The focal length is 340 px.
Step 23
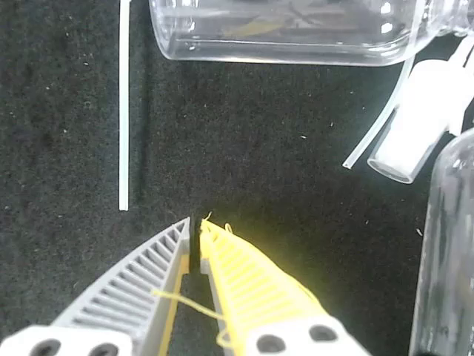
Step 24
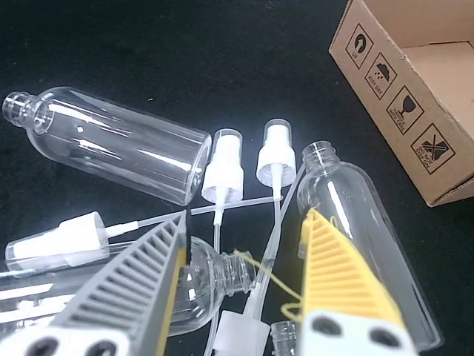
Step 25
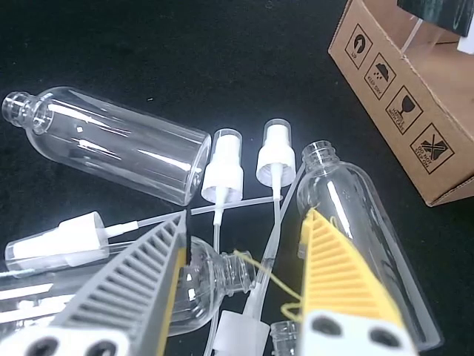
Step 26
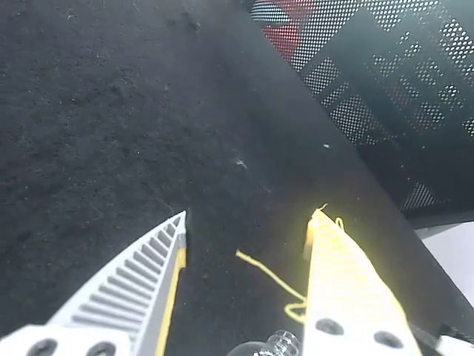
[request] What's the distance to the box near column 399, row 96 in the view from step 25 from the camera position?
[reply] 8.7 inches
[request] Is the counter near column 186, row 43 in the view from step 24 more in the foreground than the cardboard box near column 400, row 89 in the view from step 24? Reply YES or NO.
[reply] NO
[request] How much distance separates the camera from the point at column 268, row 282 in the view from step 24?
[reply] 7.2 inches
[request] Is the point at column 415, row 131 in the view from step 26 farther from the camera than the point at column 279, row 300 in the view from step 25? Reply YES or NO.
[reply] YES
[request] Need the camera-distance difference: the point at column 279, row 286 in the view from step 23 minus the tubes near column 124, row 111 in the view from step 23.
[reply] -2.1 inches
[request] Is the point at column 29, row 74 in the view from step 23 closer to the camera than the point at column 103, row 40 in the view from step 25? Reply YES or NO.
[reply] YES
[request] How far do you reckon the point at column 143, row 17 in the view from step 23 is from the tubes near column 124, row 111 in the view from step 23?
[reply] 1.6 inches
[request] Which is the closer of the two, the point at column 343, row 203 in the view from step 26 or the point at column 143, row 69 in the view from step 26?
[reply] the point at column 143, row 69 in the view from step 26
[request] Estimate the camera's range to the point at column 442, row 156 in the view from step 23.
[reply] 5.4 inches
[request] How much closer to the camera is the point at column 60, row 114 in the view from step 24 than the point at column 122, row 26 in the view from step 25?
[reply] 4.1 inches
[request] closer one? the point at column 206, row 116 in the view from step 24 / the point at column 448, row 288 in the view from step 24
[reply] the point at column 448, row 288 in the view from step 24
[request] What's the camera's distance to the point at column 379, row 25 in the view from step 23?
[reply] 5.2 inches
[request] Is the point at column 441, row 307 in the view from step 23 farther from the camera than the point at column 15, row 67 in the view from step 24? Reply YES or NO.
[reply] NO
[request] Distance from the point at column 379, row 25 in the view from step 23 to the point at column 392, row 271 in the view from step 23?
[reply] 3.9 inches
